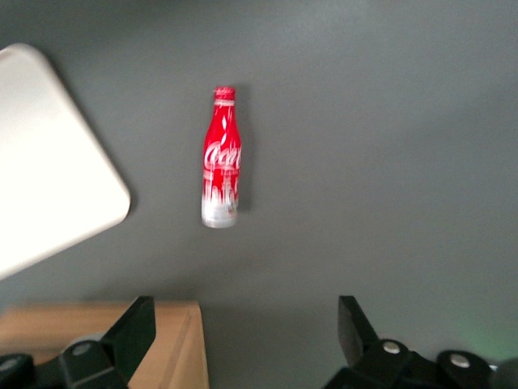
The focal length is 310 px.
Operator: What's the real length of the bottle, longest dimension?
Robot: around 188 mm
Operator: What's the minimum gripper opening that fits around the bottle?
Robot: around 49 mm
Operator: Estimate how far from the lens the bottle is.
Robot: around 401 mm
